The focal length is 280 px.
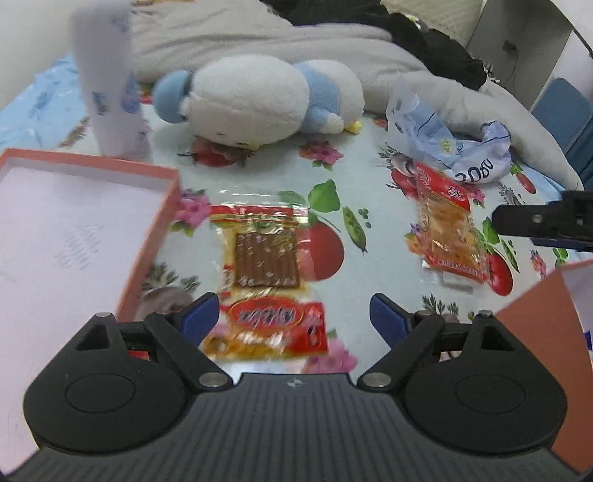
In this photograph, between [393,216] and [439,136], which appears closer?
[393,216]

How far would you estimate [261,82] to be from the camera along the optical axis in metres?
0.245

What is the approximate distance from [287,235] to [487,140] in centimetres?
35.6

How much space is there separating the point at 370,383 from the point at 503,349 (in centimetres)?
5.2

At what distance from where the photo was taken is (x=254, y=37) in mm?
401

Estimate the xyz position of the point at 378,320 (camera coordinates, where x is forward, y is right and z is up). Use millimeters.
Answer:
(128, 40, -44)

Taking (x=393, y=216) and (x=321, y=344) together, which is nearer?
(x=321, y=344)

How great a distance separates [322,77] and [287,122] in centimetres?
8.6

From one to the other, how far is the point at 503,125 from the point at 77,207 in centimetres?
64.1

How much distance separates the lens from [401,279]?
26.0cm

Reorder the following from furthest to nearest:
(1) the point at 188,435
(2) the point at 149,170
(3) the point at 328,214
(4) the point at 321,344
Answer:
1. (3) the point at 328,214
2. (2) the point at 149,170
3. (4) the point at 321,344
4. (1) the point at 188,435

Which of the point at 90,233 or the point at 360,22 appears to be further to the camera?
the point at 360,22

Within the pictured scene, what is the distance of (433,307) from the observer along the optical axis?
0.249m

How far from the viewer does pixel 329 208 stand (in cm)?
29.5

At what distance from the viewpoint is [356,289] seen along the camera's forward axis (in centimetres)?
24.4

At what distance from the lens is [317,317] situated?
221 mm

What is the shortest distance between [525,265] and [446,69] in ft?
1.651

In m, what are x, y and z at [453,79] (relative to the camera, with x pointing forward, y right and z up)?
(0.531, 0.387, 0.378)

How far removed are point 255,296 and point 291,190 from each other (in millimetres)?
129

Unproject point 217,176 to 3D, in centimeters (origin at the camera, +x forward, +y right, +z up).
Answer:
(29.3, -8.8, 6.1)

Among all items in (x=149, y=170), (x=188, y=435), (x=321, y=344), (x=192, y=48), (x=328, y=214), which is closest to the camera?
(x=188, y=435)

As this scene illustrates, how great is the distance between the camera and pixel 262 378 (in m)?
0.060

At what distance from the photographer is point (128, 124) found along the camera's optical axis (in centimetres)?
22.3
